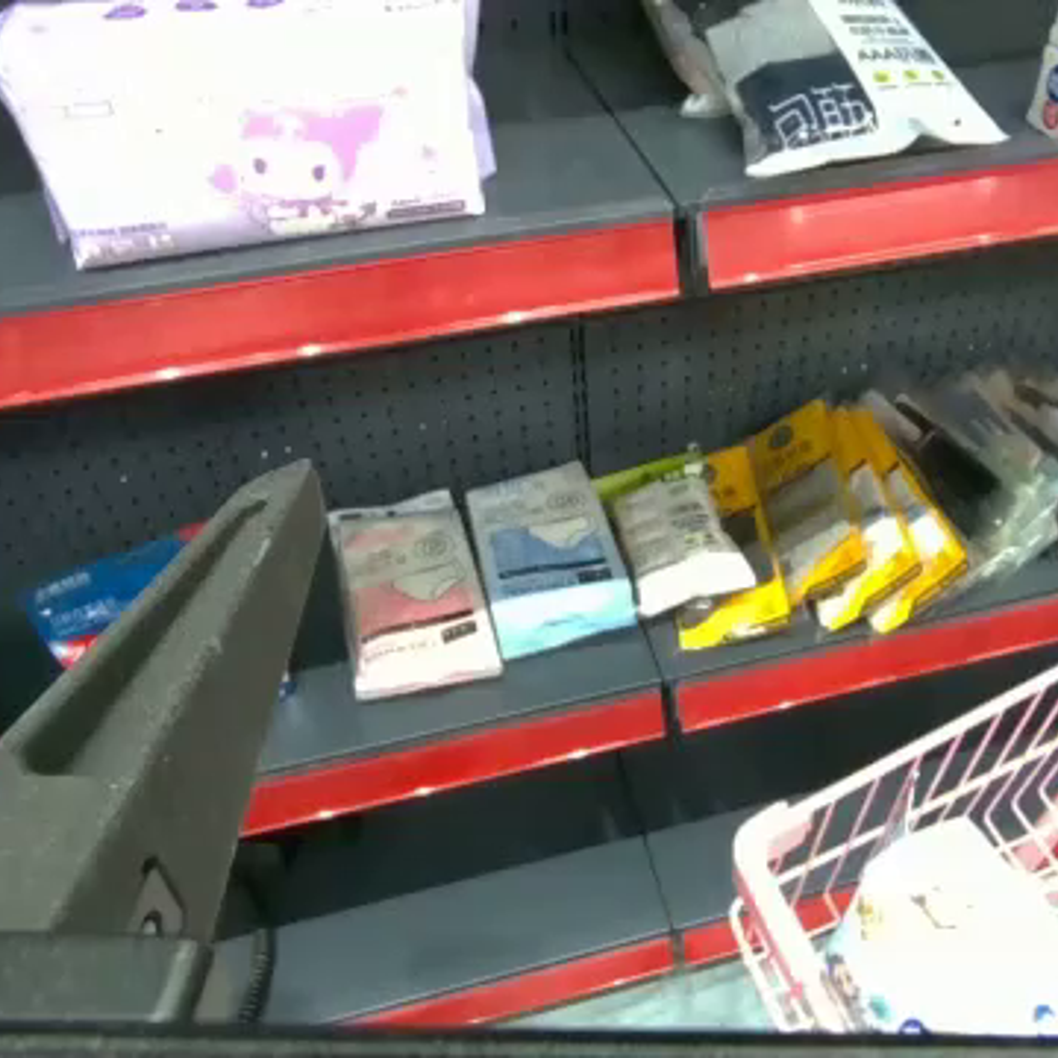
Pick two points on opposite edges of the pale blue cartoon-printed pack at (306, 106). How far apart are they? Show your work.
True span ≈ 20.8 cm
Endpoints: (24, 139), (474, 88)
Apparent span = √((474 - 24)² + (139 - 88)²) = 453 px
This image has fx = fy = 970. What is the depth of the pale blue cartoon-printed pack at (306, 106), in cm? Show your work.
Depth = focal length · true span / apparent span = 970 · 20.8 / 453 = 44.5 cm
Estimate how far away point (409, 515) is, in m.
0.908
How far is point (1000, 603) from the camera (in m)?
0.824
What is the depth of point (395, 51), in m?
0.450
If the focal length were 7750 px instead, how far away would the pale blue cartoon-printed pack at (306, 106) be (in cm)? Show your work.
Depth = focal length · true span / apparent span = 7750 · 20.8 / 453 = 355.8 cm
